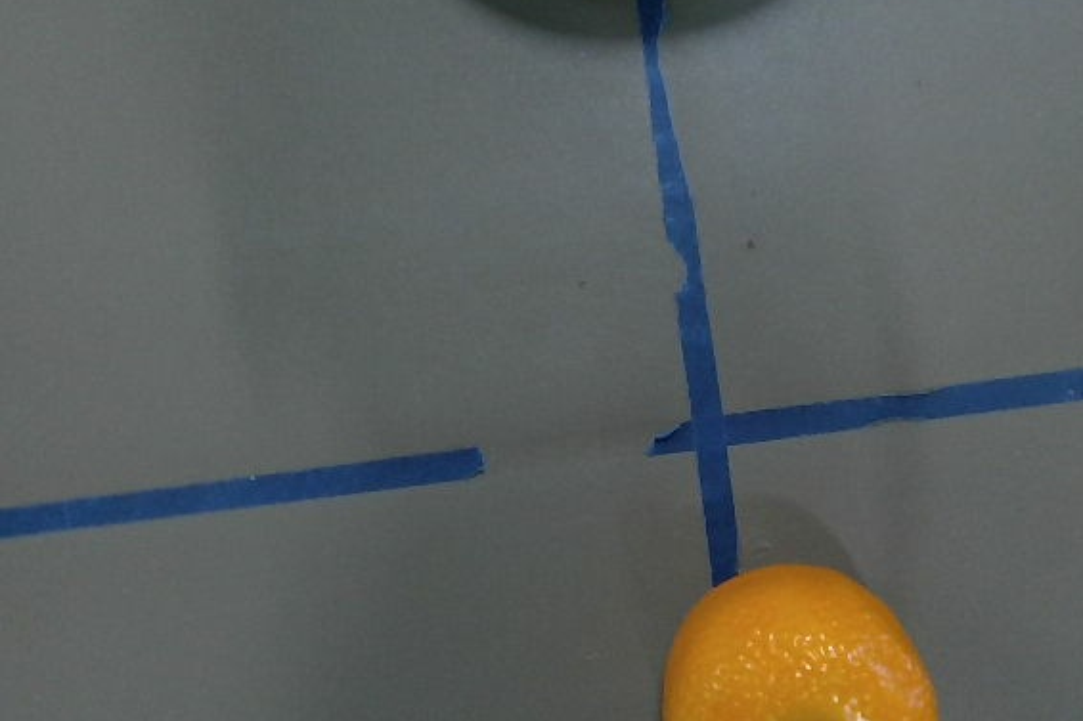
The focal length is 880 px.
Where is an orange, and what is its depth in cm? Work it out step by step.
Pixel: (796, 685)
Edge pixels: (664, 682), (930, 682)
Apparent size = 930 - 664 = 266 px
True size ~ 6.8 cm
Depth = focal length * true size / apparent size = 880 * 6.8 / 266 = 22.5 cm
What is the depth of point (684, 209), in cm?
28.1
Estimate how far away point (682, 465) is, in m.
0.277
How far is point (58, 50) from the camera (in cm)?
29.6
